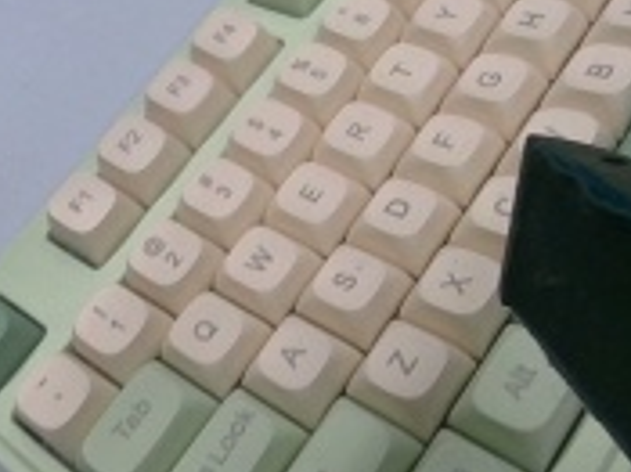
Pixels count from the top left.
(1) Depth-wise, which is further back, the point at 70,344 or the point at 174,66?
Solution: the point at 174,66
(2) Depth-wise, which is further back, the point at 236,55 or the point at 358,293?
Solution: the point at 236,55
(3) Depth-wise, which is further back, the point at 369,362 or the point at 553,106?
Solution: the point at 553,106
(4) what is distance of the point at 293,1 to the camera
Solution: 20.6 cm
